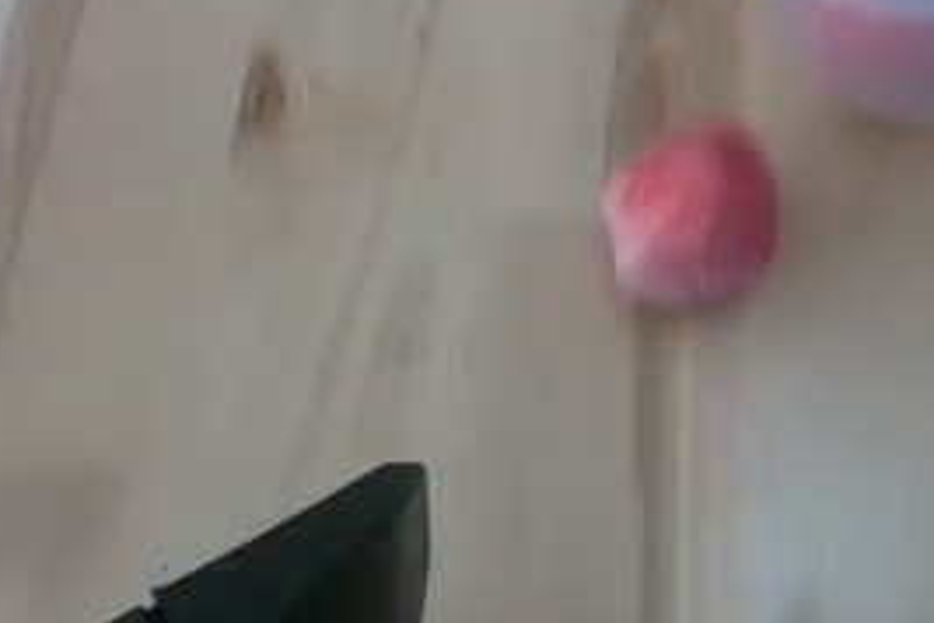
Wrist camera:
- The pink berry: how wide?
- Approximately 2.7 cm.
